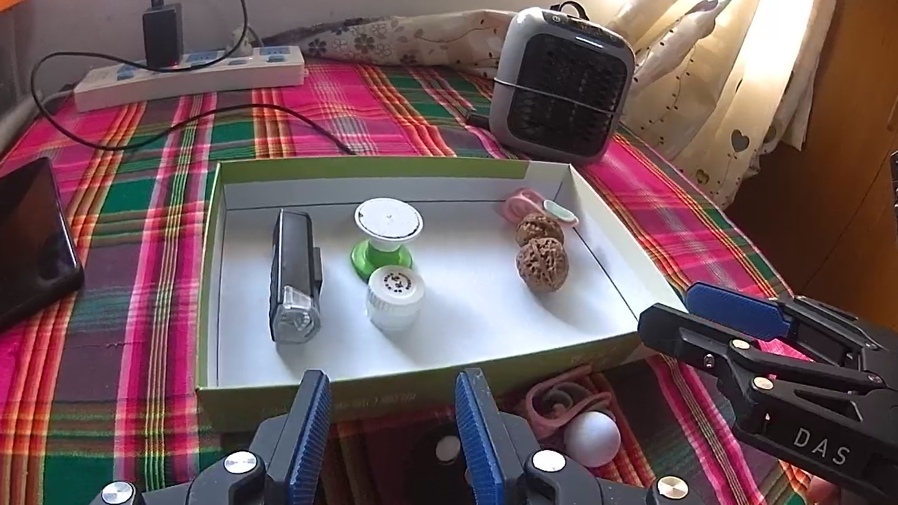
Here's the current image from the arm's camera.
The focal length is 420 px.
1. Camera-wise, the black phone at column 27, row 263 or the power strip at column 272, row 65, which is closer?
The black phone is closest.
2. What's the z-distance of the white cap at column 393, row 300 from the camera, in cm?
Approximately 19.0 centimetres.
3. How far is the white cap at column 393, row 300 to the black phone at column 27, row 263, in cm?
Straight line: 21.5 centimetres.
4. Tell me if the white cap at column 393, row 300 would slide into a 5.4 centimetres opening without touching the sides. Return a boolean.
True
